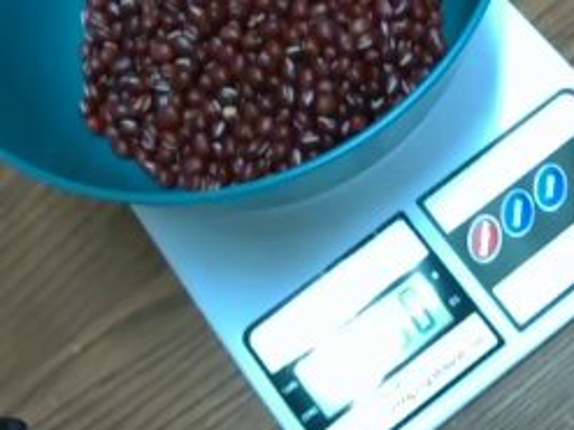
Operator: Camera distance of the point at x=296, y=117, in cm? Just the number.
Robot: 23.3
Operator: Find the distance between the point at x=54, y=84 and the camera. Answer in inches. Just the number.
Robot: 10.1
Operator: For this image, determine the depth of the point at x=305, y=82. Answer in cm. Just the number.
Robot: 23.3
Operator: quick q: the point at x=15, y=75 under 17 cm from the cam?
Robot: No
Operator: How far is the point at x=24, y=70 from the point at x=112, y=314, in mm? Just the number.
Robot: 93
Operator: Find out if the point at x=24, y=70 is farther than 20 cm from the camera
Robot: Yes
